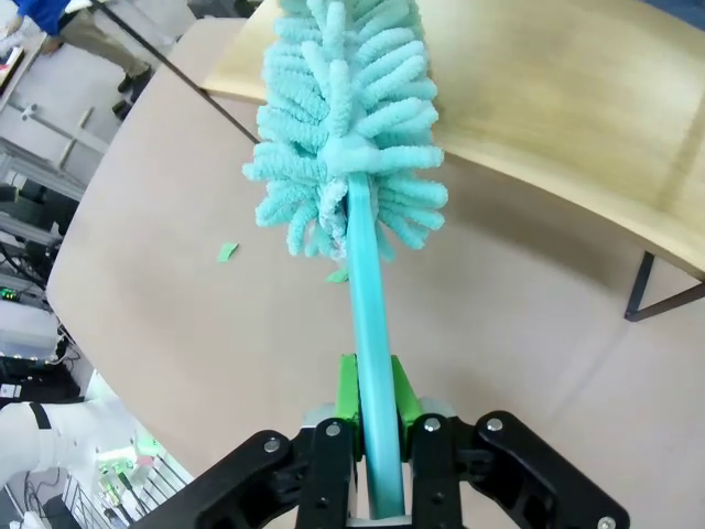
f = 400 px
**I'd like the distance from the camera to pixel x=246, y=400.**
Pixel x=246, y=400 has a depth from the camera of 0.400 m.

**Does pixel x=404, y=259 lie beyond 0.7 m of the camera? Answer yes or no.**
No

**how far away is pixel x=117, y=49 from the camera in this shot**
The distance from the camera to pixel x=117, y=49 comes out to 1.637 m.

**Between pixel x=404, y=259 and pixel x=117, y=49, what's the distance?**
Going straight from pixel x=404, y=259 to pixel x=117, y=49 covers 2.204 m.

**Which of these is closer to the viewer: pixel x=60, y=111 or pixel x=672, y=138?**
Pixel x=60, y=111 and pixel x=672, y=138 differ in depth, and the closer of them is pixel x=672, y=138.

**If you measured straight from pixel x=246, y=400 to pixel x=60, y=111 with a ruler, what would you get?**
The estimated distance from pixel x=60, y=111 to pixel x=246, y=400 is 3.467 m.

